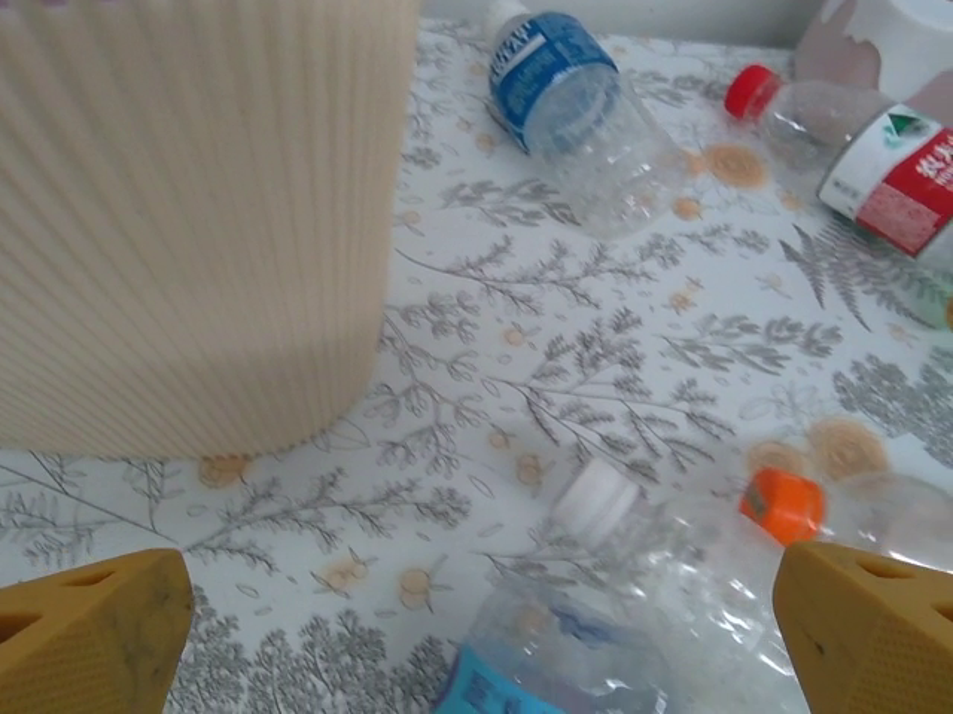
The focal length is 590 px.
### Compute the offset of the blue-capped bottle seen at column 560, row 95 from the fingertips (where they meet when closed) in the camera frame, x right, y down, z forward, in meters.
(0.045, -0.171, 0.209)

